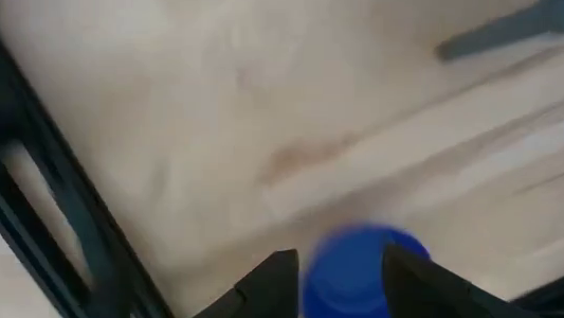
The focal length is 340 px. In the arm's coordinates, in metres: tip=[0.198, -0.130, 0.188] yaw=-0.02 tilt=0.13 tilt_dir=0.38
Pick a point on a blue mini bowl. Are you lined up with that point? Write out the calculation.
Blue mini bowl: at (346, 313)
Where the gripper would land: (290, 150)
Error right in the image ≈ 0.051 m
Error up in the image ≈ -0.157 m
Image right, in the arm's axes = (cos(yaw), sin(yaw)) = (cos(-0.02), sin(-0.02)) = (1.000, -0.020)
Image up, in the arm's axes = (-sin(yaw), cos(yaw)) = (0.020, 1.000)
Move = error right × image right + error up × image up = 0.051 × (1.000, -0.020) + (-0.157) × (0.020, 1.000) = (0.048, -0.158) m
Goal = tip + move = (0.198, -0.130) + (0.048, -0.158) = (0.246, -0.288) m
Length of the move = √(0.048² + (-0.158)²) = 0.165 m
Lined up (within 0.02 m)? 0.165 ≥ 0.02, so no
